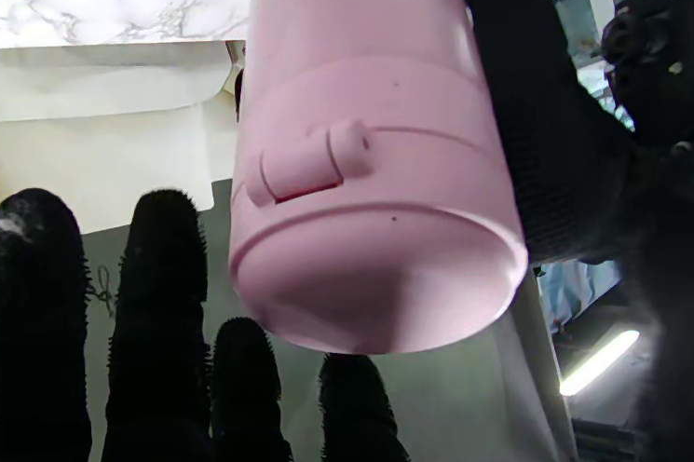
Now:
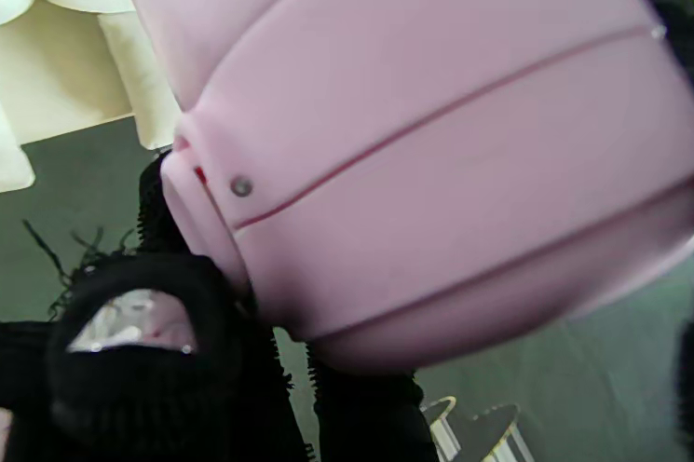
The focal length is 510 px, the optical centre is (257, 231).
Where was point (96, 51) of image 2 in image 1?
out of view
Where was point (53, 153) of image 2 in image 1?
out of view
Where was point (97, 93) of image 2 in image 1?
out of view
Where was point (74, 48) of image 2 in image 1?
out of view
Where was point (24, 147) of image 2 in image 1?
out of view
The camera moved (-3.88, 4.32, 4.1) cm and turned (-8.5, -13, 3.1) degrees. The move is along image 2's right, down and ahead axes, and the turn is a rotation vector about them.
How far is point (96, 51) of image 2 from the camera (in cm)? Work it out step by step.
In image 1: out of view, so can't triangulate
Depth by eye ≈ 53.6 cm
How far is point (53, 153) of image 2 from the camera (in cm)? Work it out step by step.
In image 1: out of view, so can't triangulate
Depth by eye ≈ 51.4 cm
